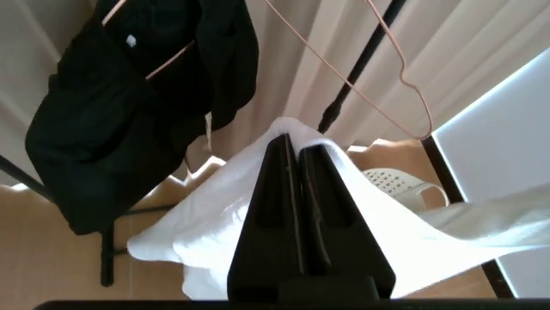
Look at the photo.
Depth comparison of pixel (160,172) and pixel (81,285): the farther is pixel (81,285).
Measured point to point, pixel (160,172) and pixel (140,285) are 0.84m apart.
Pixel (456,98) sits 1.28m from the camera.
